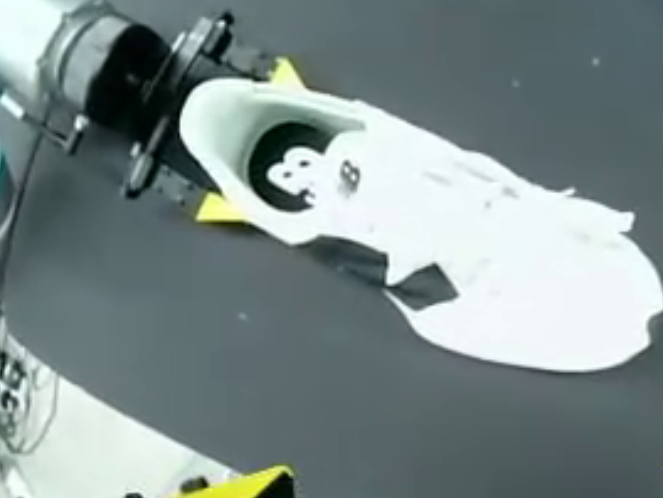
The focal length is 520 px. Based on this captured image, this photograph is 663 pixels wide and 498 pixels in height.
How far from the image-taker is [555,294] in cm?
24.6

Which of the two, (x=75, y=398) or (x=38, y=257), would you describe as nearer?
(x=38, y=257)

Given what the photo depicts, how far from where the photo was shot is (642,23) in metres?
0.310

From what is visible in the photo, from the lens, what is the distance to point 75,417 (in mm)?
1401

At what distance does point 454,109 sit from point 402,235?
0.137m

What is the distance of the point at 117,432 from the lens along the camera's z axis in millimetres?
1338

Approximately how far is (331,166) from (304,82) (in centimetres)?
15.3

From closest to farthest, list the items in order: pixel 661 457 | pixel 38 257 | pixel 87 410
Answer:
pixel 661 457
pixel 38 257
pixel 87 410

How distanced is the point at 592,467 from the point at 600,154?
208 mm

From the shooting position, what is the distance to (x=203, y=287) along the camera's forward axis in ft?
1.286

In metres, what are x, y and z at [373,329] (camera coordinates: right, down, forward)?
(0.027, 0.052, 0.342)

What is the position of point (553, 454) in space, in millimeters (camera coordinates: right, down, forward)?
(136, 131, 290)

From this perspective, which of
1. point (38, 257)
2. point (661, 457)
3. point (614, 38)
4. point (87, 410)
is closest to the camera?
point (661, 457)

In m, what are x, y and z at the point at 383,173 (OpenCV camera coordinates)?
(0.024, -0.037, 0.253)

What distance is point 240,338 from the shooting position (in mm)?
375

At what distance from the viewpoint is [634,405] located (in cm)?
27.7

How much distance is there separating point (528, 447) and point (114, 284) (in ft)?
1.154

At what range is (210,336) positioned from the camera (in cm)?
38.4

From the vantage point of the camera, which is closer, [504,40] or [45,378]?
[504,40]

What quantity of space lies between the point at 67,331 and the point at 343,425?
0.281 metres

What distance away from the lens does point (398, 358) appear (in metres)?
0.333
